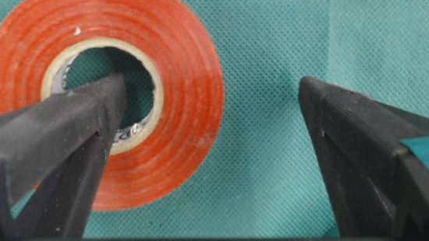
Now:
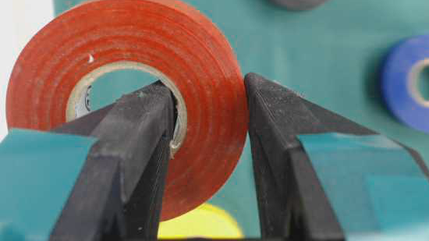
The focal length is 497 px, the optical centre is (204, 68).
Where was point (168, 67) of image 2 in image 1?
moved
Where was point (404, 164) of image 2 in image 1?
on the gripper
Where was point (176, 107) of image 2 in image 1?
moved
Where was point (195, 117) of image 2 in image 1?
moved
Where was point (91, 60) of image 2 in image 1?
moved
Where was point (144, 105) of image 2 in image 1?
on the gripper
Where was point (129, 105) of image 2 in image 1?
on the gripper
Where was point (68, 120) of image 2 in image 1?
moved
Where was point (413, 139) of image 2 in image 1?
out of view
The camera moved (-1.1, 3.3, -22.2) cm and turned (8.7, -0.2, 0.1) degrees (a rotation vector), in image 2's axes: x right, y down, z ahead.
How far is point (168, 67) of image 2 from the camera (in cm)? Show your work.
In image 1: it moved, so can't triangulate
Estimated depth ≈ 14.7 cm
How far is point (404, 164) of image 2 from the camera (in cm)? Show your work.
In image 1: it moves with the camera, so can't triangulate
Estimated depth ≈ 8.7 cm
